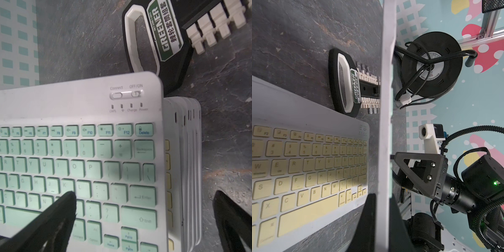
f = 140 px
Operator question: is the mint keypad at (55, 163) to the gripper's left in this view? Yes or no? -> Yes.
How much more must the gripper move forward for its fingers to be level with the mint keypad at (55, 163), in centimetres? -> Roughly 3.5 cm.
